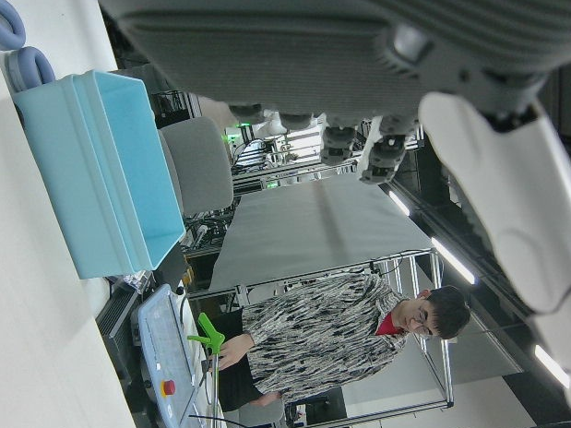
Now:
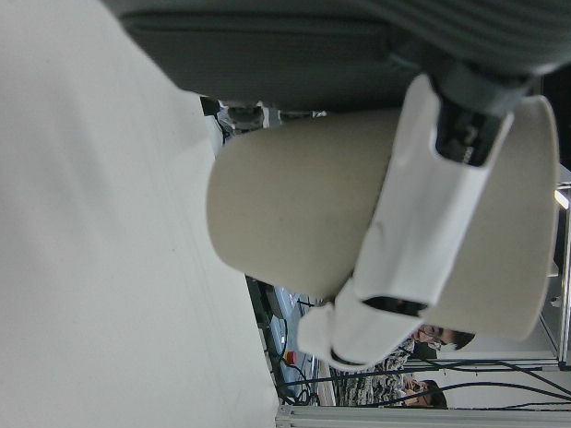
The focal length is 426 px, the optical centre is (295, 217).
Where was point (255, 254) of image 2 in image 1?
out of view
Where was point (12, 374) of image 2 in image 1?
out of view
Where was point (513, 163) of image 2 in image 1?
out of view
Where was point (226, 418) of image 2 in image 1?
out of view
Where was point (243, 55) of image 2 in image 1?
on the gripper
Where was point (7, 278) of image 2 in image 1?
out of view
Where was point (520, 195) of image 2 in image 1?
out of view
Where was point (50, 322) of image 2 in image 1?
out of view
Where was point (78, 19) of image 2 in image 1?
out of view
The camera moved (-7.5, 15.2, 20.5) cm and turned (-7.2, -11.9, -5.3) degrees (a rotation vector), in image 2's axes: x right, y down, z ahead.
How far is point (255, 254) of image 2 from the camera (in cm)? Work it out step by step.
Same point in image 1: out of view, so can't triangulate
Depth ≈ 13.6 cm
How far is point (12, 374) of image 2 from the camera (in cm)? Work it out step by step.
Same point in image 1: out of view, so can't triangulate
Depth ≈ 26.8 cm
